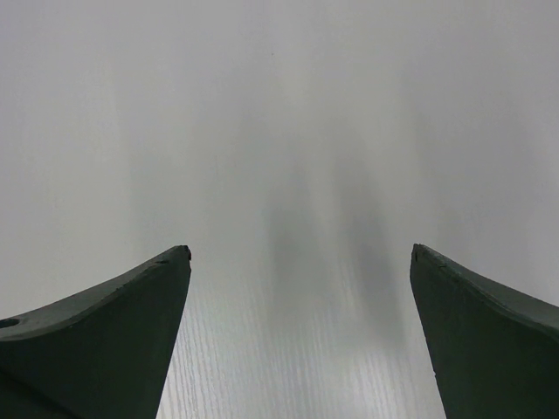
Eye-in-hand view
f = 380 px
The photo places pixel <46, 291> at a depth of 24 cm.
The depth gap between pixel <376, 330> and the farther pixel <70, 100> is 4 cm.
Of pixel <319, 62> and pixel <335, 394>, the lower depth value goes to pixel <335, 394>.
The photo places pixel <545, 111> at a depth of 23 cm.
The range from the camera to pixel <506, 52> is 24 cm.
